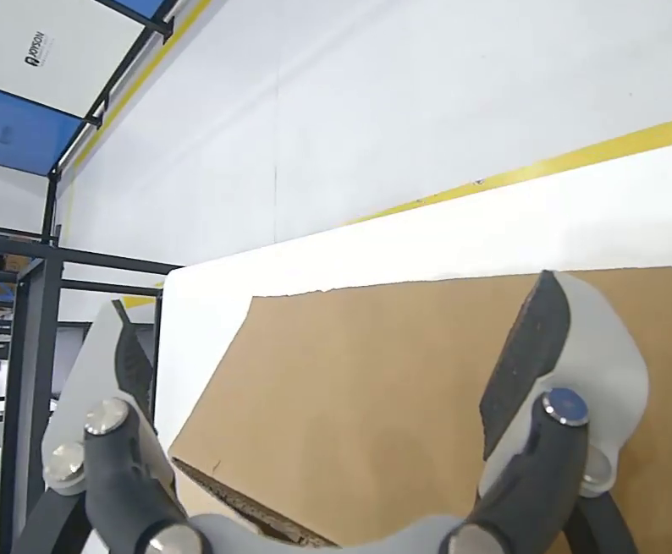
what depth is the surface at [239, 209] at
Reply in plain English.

The distance between the lens and the surface at [239, 209] is 5.5 feet.

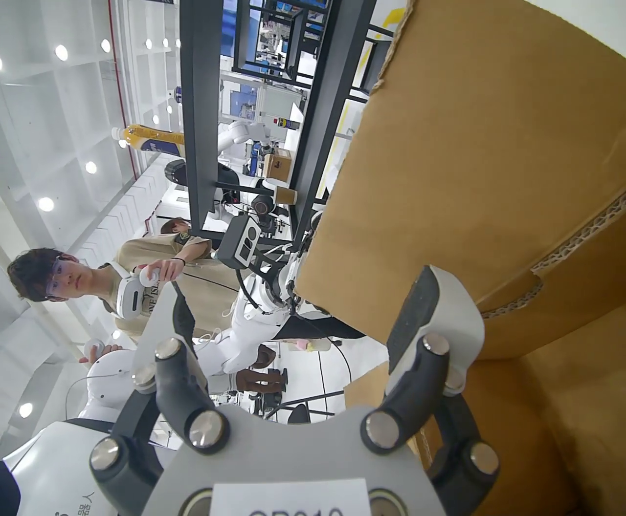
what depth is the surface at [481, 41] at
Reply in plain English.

The distance between the lens and the surface at [481, 41] is 0.3 feet.

